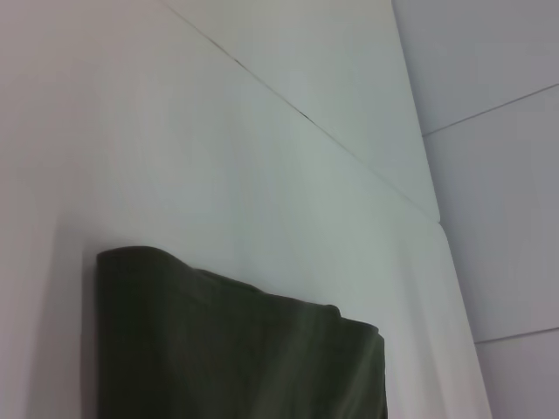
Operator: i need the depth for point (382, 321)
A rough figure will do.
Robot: 55cm
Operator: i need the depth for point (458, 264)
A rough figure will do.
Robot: 92cm
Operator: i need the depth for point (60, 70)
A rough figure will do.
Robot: 28cm
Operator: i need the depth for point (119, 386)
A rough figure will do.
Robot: 25cm
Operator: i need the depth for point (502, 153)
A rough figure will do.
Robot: 91cm
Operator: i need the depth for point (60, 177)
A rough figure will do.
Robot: 26cm
